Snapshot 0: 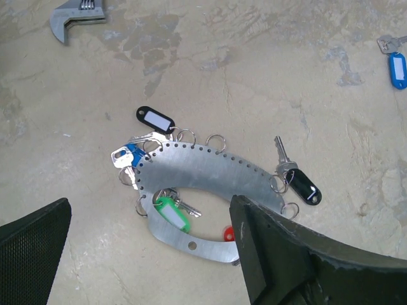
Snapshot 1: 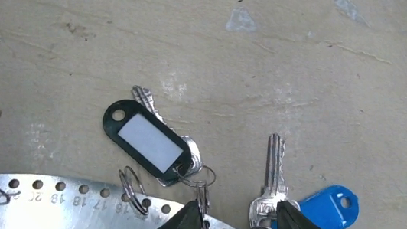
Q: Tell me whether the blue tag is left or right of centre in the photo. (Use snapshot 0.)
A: right
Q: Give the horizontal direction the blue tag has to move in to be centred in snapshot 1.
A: left
